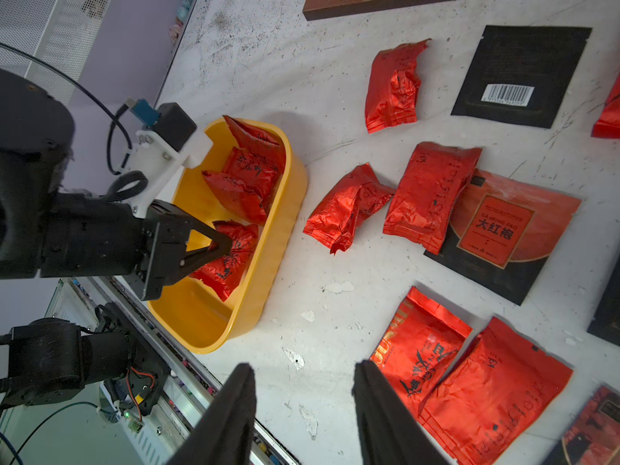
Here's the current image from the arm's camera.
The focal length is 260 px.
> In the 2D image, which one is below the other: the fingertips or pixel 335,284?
the fingertips
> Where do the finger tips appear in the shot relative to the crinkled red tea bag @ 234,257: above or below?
below
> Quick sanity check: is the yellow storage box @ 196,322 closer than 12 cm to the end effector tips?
nope
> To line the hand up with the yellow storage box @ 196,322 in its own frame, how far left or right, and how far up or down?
left: 13.5 cm, down: 15.8 cm
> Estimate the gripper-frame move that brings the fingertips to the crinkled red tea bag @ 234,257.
left: 8.3 cm, down: 8.2 cm, forward: 20.1 cm
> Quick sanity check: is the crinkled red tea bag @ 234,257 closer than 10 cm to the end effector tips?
nope
